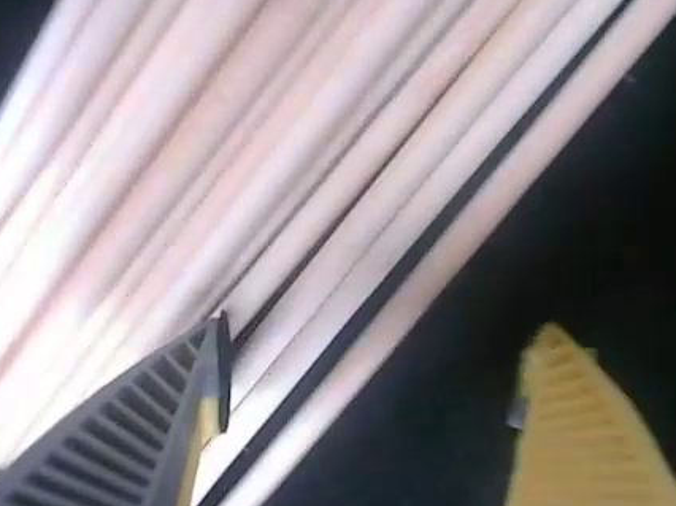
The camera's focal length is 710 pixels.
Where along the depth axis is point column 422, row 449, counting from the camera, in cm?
13.3 centimeters
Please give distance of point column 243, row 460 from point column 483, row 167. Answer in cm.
7.1 centimeters
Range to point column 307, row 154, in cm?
11.9 centimeters
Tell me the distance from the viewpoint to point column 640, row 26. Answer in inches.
4.3 inches
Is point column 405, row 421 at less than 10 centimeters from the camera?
no
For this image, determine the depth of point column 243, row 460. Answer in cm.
13.7 centimeters
